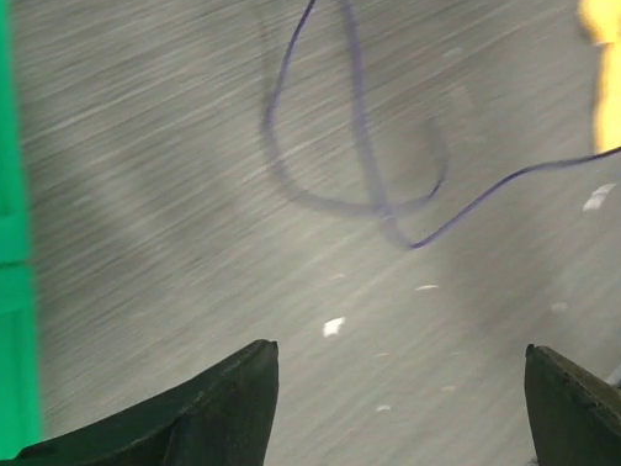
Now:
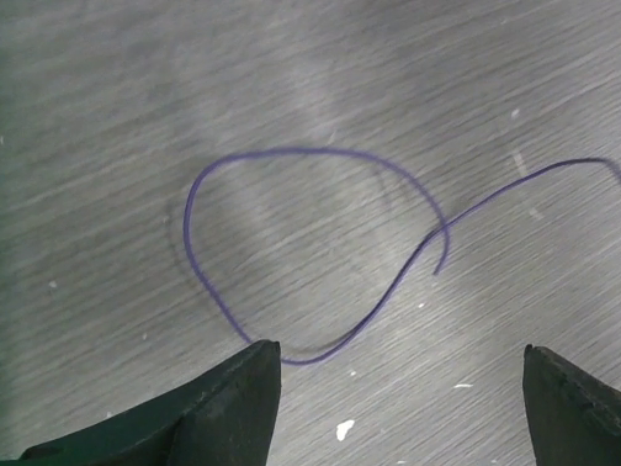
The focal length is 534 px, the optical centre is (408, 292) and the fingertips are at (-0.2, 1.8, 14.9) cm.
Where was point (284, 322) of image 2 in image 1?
[277, 231]
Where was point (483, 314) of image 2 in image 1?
[439, 225]
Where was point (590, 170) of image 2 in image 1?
[518, 100]
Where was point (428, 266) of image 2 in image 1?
[391, 184]
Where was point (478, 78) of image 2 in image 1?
[422, 21]
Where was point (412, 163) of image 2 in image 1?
[372, 94]
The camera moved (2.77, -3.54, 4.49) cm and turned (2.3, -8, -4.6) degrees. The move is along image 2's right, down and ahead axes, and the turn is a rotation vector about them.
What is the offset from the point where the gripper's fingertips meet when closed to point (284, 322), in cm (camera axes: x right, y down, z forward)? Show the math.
Same point in image 1: (277, 231)
Lens distortion: small
Corrected for the turn = (277, 231) rotated by (-2.3, 8, 4.6) degrees = (358, 247)
Disparity in y = 247 - 322 = -75 px
Pixels from centre = 247 - 292 = -45 px
Depth = (focal length * move down - pixels from centre * move ahead) / disparity = (534 * (-3.54) - (-45) * 4.49) / (-75) = (-1890.36 - (-202.05)) / (-75) = -1688.31 / (-75) = 22.5 cm
Right of the camera = (x - centre x) * depth / focal length = (284 - 408) * 22.5 / 534 = -5.2 cm
Down from the camera = (y - centre y) * depth / focal length = (322 - 292) * 22.5 / 534 = 1.3 cm
Offset = (right, down, depth) - fingertips = (-5.2, 1.3, 22.5) - (-0.2, 1.8, 14.9) = (-5.0, -0.5, 7.6) cm
Between the fingers? no
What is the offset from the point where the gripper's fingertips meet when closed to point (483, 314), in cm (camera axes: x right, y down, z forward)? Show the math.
Same point in image 1: (439, 225)
Lens distortion: small
Corrected for the turn = (439, 225) rotated by (-2.3, 8, 4.6) degrees = (519, 251)
Disparity in y = 251 - 314 = -63 px
Pixels from centre = 251 - 292 = -41 px
Depth = (focal length * move down - pixels from centre * move ahead) / disparity = (534 * (-3.54) - (-41) * 4.49) / (-63) = (-1890.36 - (-184.09)) / (-63) = -1706.27 / (-63) = 27.1 cm
Right of the camera = (x - centre x) * depth / focal length = (483 - 408) * 27.1 / 534 = 3.8 cm
Down from the camera = (y - centre y) * depth / focal length = (314 - 292) * 27.1 / 534 = 1.1 cm
Offset = (right, down, depth) - fingertips = (3.8, 1.1, 27.1) - (-0.2, 1.8, 14.9) = (4.0, -0.7, 12.2) cm
Between the fingers? no
